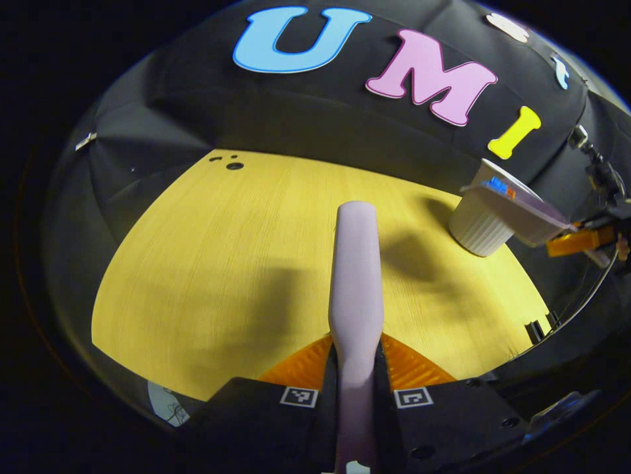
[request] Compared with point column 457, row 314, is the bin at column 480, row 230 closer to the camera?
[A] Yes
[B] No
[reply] [B]
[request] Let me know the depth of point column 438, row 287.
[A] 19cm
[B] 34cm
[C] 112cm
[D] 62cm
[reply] [B]
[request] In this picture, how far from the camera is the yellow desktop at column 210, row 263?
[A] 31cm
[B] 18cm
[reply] [A]
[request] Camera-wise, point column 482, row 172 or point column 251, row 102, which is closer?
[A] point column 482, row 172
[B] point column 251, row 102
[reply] [A]
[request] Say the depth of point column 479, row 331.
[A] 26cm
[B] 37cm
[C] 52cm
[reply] [A]
